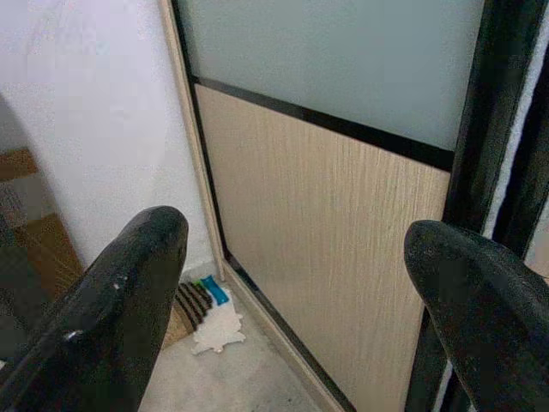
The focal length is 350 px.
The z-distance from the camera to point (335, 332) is 65 centimetres.
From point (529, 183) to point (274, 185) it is 44 centimetres.
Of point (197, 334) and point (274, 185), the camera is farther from point (197, 334).
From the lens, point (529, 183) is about 29 centimetres away.
